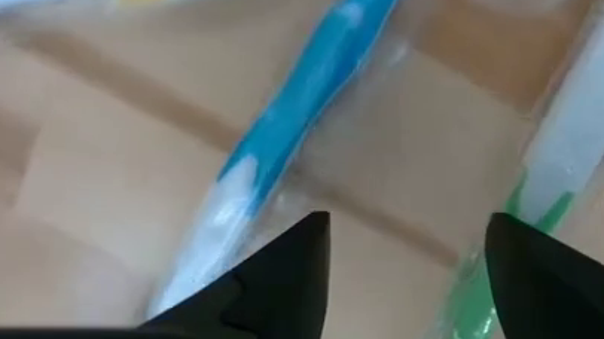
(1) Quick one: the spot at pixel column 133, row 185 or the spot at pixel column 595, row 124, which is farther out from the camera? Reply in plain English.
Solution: The spot at pixel column 133, row 185, I'd say.
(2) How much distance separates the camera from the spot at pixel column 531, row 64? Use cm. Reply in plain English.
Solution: Somewhere near 9.2 centimetres.
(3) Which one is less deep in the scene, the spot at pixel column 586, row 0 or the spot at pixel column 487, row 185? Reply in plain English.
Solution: The spot at pixel column 586, row 0 is in front.
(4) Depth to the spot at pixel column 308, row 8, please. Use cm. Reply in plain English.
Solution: It's about 9.3 centimetres away.
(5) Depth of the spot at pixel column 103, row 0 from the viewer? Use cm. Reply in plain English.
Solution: I'd estimate 9.7 centimetres.
